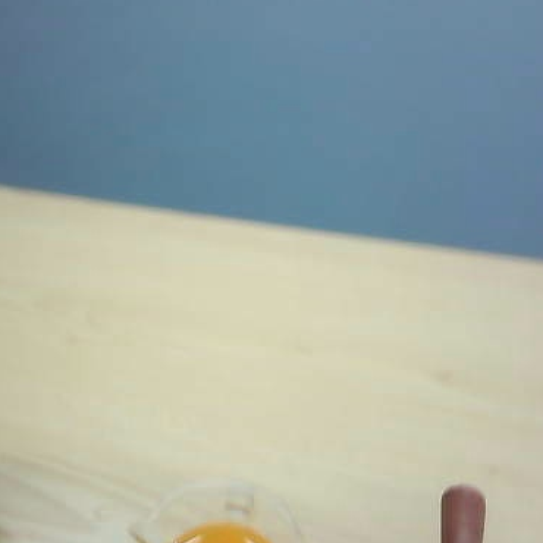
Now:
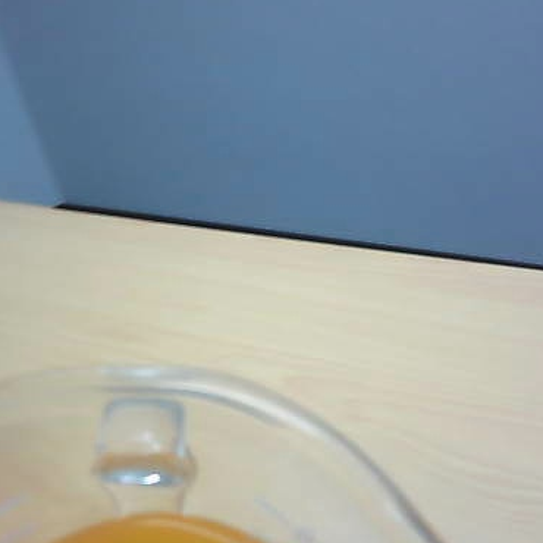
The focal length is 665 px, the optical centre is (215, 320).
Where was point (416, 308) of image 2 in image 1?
[155, 248]
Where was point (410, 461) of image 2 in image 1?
[139, 356]
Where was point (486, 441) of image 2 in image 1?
[203, 339]
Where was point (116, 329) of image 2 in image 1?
out of view
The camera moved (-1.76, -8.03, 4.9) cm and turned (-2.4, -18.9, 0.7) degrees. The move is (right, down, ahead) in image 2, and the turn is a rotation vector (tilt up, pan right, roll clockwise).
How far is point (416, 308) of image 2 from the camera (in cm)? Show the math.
Match in image 1: (155, 248)
Lens distortion: small
Without the rotation = (155, 248) rotated by (2.4, 18.9, -0.7) degrees = (377, 217)
Disparity in y = 217 - 308 = -91 px
Pixels from centre = 217 - 320 = -103 px
Depth = (focal length * move down - pixels from centre * move ahead) / disparity = (665 * (-8.03) - (-103) * 4.9) / (-91) = (-5339.95 - (-504.7)) / (-91) = -4835.25 / (-91) = 53.1 cm
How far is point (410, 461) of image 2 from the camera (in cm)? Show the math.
Match in image 1: (139, 356)
Lens distortion: small
Without the rotation = (139, 356) rotated by (2.4, 18.9, -0.7) degrees = (361, 328)
Disparity in y = 328 - 461 = -133 px
Pixels from centre = 328 - 320 = 8 px
Depth = (focal length * move down - pixels from centre * move ahead) / disparity = (665 * (-8.03) - 8 * 4.9) / (-133) = (-5339.95 - 39.2) / (-133) = -5379.15 / (-133) = 40.4 cm
